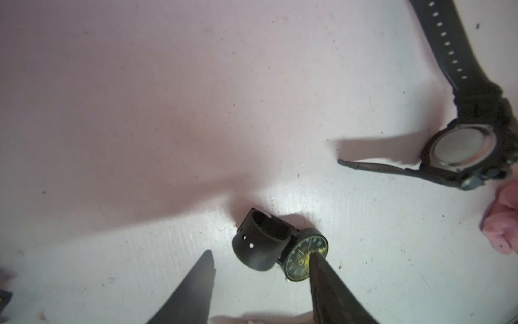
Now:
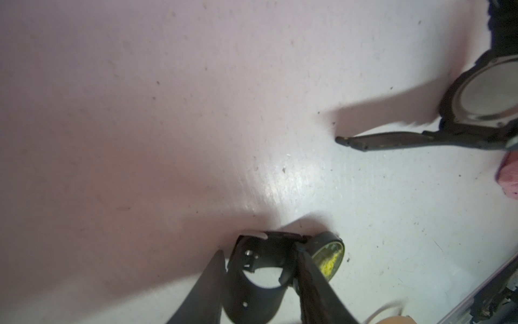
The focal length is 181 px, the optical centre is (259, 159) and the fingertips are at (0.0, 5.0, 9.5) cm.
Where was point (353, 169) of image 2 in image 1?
[349, 187]
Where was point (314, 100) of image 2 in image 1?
[325, 131]
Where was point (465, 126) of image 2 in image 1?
[436, 169]
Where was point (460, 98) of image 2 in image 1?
[434, 149]
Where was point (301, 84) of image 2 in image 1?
[317, 119]
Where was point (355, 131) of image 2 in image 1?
[353, 158]
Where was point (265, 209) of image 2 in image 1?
[281, 201]
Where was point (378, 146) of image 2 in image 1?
[366, 168]
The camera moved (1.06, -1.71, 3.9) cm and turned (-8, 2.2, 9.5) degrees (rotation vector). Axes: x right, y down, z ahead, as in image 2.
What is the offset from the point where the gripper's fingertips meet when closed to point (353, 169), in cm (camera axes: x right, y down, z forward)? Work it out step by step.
In image 1: (349, 187)
Lens distortion: small
Corrected for the turn = (349, 187) rotated by (8, -2.2, -9.5) degrees = (341, 147)
Disparity in y = 147 − 169 = -22 px
Pixels from centre = 147 − 159 = -12 px
Depth = (focal length × move down − pixels from centre × move ahead) / disparity = (181 × (-1.71) − (-12) × 3.9) / (-22) = (-309.51 − (-46.8)) / (-22) = -262.71 / (-22) = 11.9 cm
Right of the camera = (x − centre x) × depth / focal length = (353 − 259) × 11.9 / 181 = 6.2 cm
Down from the camera = (y − centre y) × depth / focal length = (169 − 159) × 11.9 / 181 = 0.7 cm
Offset = (right, down, depth) − fingertips = (6.2, 0.7, 11.9) − (0.0, 5.0, 9.5) = (6.2, -4.3, 2.4) cm
Would closing now pinch that exact spot? no
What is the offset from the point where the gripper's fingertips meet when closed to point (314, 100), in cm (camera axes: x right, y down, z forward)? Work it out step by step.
In image 1: (325, 131)
Lens distortion: small
Corrected for the turn = (325, 131) rotated by (8, -2.2, -9.5) degrees = (312, 95)
Disparity in y = 95 − 100 = -5 px, too small to triangulate
Depth by eye ≈ 8.7 cm
Right of the camera ≈ 2.6 cm
Down from the camera ≈ -2.7 cm
Offset = (right, down, depth) − fingertips = (2.6, -2.7, 8.7) − (0.0, 5.0, 9.5) = (2.6, -7.7, -0.8) cm
Would closing now pinch that exact spot? no
